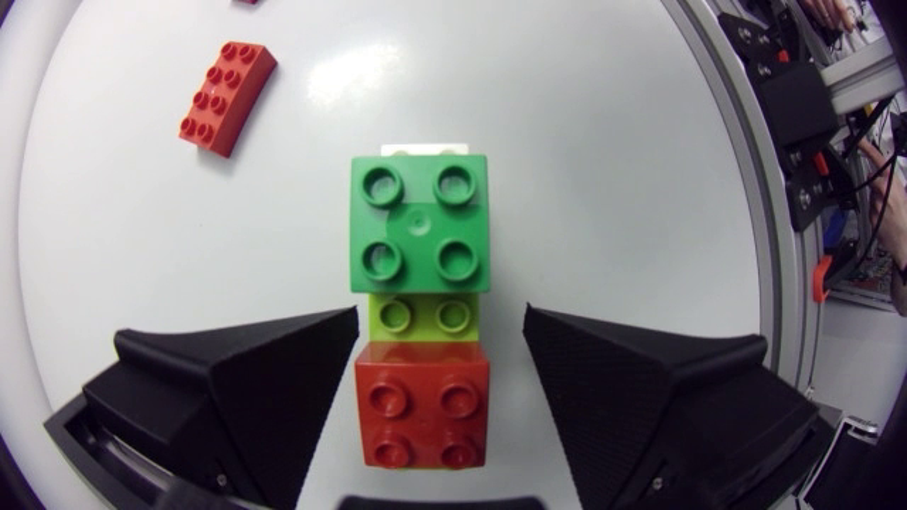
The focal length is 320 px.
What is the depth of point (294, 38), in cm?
15.3
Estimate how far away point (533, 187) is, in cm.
14.8
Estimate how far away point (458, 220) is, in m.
0.072
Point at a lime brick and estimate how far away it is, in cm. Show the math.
Location: (411, 318)
Edge pixels: (369, 317), (478, 317)
Span in pixels = 478 − 369 = 109 px
True span ≈ 3.0 cm
Depth = focal length × true span ÷ span in pixels = 320 × 3.0 ÷ 109 = 8.8 cm
